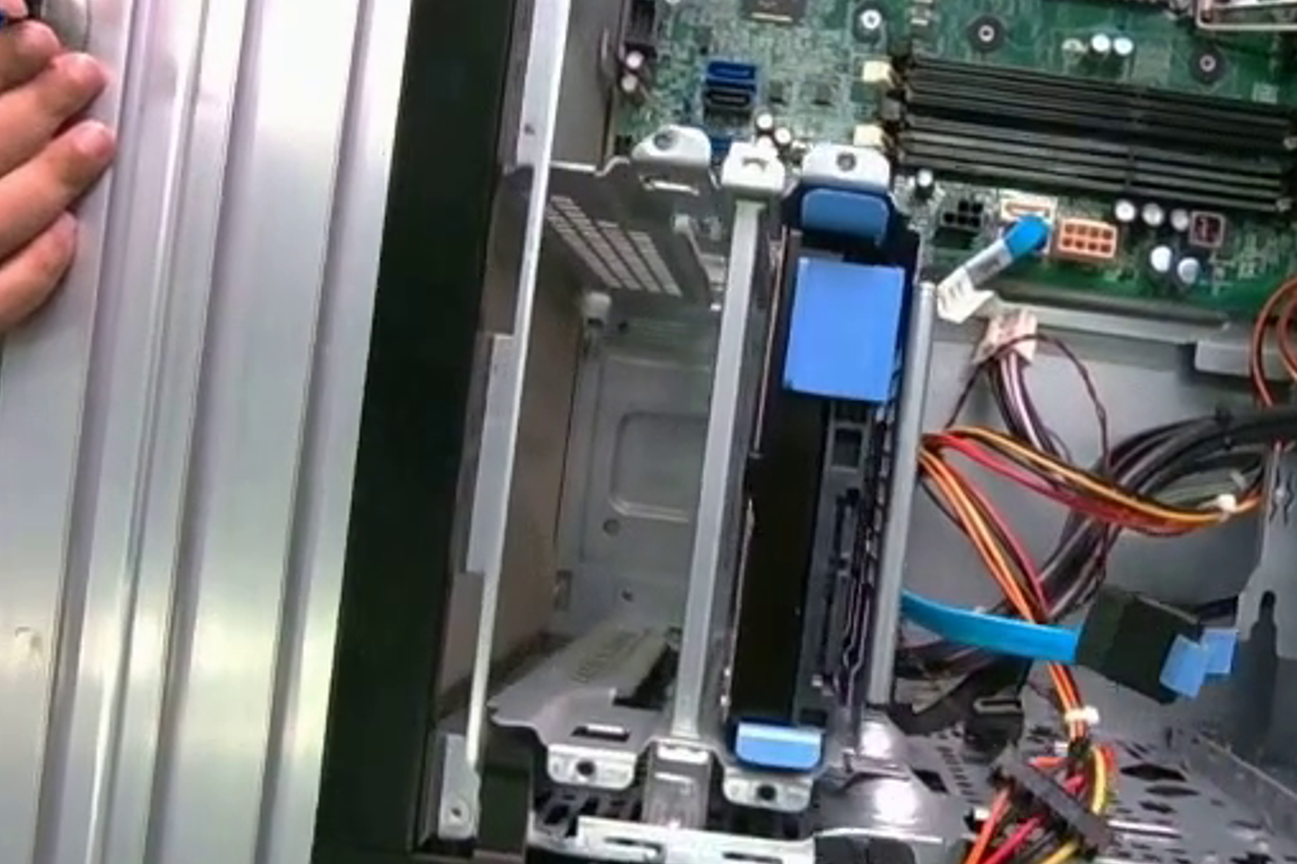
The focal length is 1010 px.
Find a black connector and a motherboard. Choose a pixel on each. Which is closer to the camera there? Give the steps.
Black connector: pixel (1015, 773), depth: about 18.6 cm
Motherboard: pixel (992, 29), depth: about 33.5 cm
Depths: 18.6 < 33.5
Closer to the camera: black connector
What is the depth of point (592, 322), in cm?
35.1
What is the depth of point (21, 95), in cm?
33.2
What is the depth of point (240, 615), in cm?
35.6
